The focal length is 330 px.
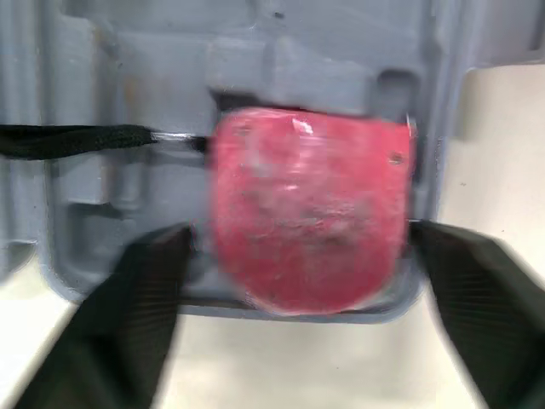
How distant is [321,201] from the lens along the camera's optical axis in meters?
0.087

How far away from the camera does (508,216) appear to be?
12.1 centimetres

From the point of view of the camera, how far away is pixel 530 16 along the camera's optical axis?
0.273 ft

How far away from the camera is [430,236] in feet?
0.290

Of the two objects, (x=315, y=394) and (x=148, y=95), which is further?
(x=315, y=394)

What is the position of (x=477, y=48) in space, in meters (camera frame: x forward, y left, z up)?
(0.089, -0.056, 0.043)

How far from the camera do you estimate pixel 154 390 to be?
0.071 meters

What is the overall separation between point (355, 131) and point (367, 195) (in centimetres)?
1.7

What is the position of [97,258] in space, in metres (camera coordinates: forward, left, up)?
(0.108, 0.057, -0.017)

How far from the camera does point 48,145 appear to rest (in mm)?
91

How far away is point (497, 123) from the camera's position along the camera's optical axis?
114mm

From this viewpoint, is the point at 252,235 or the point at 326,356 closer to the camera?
the point at 252,235

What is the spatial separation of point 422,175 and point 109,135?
94 millimetres

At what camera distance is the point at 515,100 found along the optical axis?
112 mm

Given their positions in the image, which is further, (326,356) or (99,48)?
(326,356)

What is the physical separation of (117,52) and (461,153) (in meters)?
0.115

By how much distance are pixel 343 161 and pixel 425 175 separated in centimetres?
3.4

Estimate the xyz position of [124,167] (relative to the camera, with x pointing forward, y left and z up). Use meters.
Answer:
(0.102, 0.046, 0.012)

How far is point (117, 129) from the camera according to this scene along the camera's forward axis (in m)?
0.095

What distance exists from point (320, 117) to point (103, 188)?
6.8cm

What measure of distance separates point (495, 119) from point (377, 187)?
0.060m
